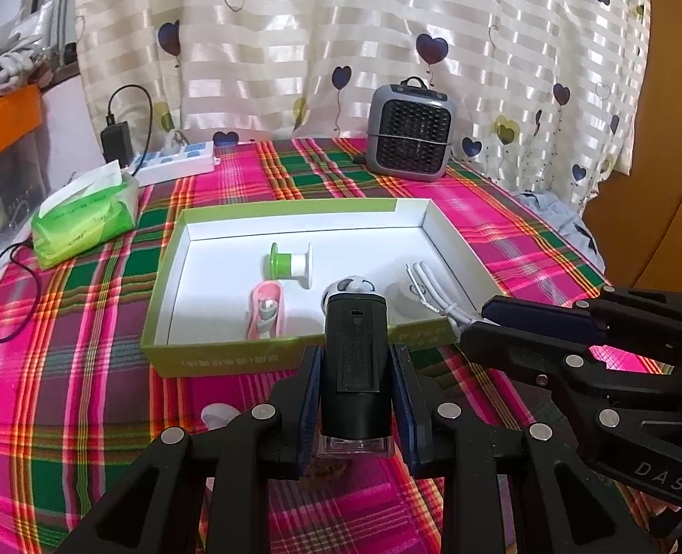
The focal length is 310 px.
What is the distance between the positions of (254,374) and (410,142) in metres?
0.340

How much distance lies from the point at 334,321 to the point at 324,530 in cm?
10.8

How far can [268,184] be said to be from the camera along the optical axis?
1.195 ft

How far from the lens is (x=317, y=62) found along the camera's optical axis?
399mm

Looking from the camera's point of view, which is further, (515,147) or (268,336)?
(515,147)

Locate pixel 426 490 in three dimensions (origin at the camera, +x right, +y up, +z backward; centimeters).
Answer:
(4.4, -11.5, -12.9)

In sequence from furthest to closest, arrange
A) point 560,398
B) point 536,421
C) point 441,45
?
point 441,45 > point 536,421 > point 560,398

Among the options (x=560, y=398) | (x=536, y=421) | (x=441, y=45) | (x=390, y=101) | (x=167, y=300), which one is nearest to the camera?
(x=560, y=398)

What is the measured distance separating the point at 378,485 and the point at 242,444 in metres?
0.105

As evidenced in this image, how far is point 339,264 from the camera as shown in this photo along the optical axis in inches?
10.12

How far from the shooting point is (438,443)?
0.068m

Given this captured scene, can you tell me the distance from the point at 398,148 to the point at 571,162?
65.4 cm

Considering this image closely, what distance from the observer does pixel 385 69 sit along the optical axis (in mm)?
452

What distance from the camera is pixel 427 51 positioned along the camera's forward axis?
1.451 ft

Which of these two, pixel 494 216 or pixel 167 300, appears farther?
pixel 494 216

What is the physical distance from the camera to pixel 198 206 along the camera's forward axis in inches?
12.36

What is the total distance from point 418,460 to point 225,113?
52.2cm

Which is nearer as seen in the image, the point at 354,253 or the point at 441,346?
the point at 441,346

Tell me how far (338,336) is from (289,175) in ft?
1.067

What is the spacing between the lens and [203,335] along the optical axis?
19.1cm

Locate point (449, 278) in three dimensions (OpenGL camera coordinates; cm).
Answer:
(9.5, -0.1, -25.6)

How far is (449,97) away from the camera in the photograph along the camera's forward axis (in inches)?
13.29

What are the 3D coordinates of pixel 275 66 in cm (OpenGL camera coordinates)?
(-10.8, 33.6, -39.4)
